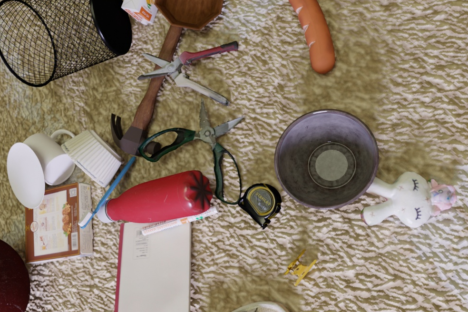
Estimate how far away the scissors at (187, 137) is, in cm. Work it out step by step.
Edges: (141, 143), (240, 198)
True span parallel to the image plane: about 19.7 cm
Apparent span = sqrt((240 - 141)^2 + (198 - 143)^2) = 113 px
Focal length: about 440 px
Depth = focal length * true span / apparent span = 440 * 19.7 / 113 = 76.7 cm
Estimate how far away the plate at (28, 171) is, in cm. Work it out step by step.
Edges: (17, 142), (34, 208)
True span parallel to the image plane: about 13.7 cm
Apparent span = sqrt((34 - 17)^2 + (208 - 142)^2) = 68 px
Depth = focal length * true span / apparent span = 440 * 13.7 / 68 = 88.6 cm
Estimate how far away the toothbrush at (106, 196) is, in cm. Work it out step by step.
Edges: (135, 158), (80, 227)
True span parallel to the image plane: about 16.4 cm
Apparent span = sqrt((135 - 80)^2 + (227 - 158)^2) = 88 px
Depth = focal length * true span / apparent span = 440 * 16.4 / 88 = 82.0 cm
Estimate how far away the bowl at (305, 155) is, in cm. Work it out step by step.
Edges: (274, 159), (378, 159)
True span parallel to the image plane: about 15.5 cm
Apparent span = 378 - 274 = 104 px
Depth = focal length * true span / apparent span = 440 * 15.5 / 104 = 65.6 cm
